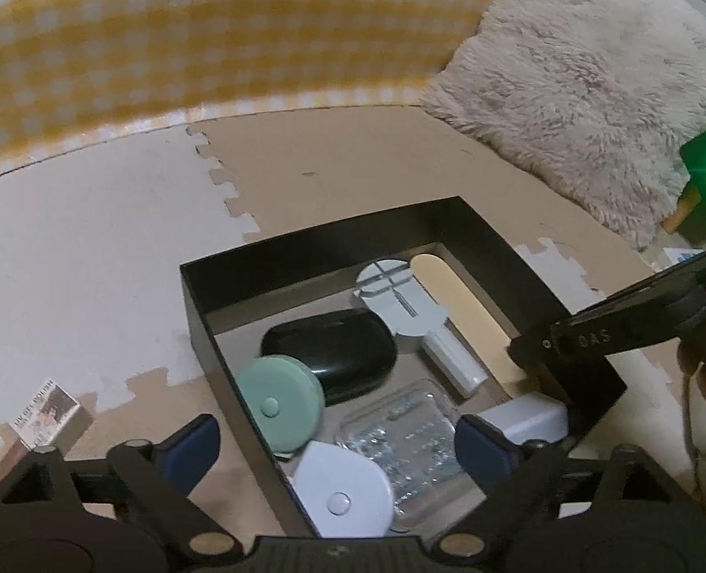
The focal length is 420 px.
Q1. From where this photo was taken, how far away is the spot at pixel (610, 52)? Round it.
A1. 15 inches

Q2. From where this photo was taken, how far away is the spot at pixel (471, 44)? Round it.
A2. 20 inches

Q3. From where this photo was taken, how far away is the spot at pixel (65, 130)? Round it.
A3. 14 inches

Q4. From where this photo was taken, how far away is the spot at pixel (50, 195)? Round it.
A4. 12 inches

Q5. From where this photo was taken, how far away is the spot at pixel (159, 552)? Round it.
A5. 2 inches

